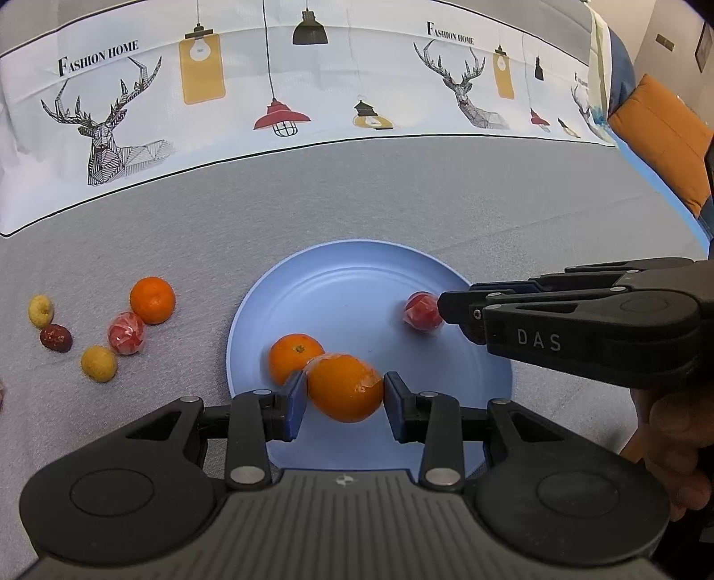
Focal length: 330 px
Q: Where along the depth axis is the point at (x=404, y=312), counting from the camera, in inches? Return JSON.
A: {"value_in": 9.8}
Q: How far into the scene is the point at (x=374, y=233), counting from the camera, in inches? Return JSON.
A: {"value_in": 12.5}
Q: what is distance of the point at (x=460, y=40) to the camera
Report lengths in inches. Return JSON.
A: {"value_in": 19.3}
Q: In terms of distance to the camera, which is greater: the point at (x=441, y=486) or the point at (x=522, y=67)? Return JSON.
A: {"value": "point at (x=522, y=67)"}
